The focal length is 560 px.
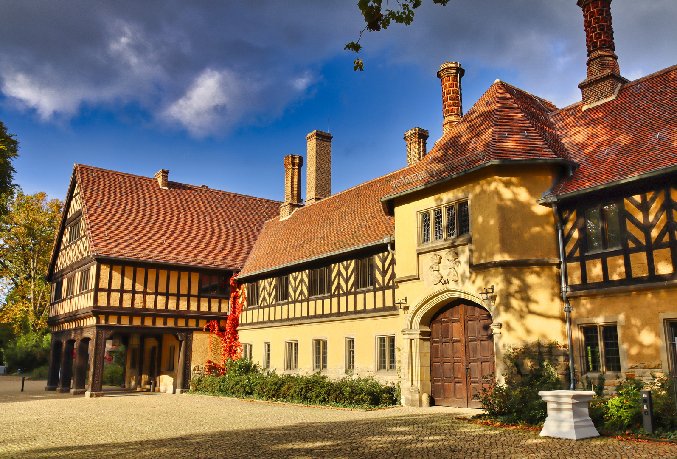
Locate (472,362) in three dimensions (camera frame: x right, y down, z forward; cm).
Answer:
(334, 333, 1392)

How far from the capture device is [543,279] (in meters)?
12.4

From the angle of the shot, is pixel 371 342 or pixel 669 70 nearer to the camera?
pixel 669 70

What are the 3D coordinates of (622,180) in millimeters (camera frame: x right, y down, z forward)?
(5683, -983, 11164)

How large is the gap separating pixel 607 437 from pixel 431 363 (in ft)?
19.9

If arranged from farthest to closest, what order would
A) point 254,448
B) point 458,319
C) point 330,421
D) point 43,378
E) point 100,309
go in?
1. point 43,378
2. point 100,309
3. point 458,319
4. point 330,421
5. point 254,448

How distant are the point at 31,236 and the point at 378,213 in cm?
2966

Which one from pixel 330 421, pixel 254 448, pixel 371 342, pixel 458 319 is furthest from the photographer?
pixel 371 342

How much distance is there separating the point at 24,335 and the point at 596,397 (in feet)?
140

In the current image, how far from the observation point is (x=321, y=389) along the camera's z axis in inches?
642

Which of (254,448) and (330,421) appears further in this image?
(330,421)

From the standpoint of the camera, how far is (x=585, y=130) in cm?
1429

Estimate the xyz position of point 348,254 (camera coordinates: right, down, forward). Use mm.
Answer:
(344, 852, 18797)

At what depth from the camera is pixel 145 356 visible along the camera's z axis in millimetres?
27188

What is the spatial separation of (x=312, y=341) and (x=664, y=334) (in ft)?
39.8

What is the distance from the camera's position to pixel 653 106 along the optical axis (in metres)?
13.2

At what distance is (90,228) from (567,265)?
18.8 m

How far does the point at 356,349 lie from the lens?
708 inches

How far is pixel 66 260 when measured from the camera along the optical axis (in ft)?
86.2

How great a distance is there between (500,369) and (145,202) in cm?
1958

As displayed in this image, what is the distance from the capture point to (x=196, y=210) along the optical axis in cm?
2797

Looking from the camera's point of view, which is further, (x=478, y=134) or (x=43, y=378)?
(x=43, y=378)

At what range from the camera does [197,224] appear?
27016 mm
